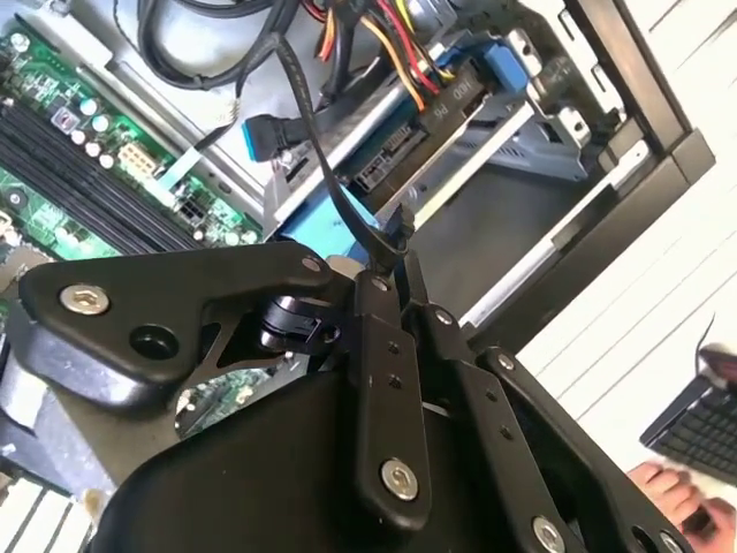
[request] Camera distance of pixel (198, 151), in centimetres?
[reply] 26.7 centimetres
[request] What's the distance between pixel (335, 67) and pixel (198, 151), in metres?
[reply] 0.112 metres
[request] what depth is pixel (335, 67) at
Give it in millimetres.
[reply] 197 millimetres
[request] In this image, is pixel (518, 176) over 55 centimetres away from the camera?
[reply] no
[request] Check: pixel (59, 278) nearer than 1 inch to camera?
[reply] no
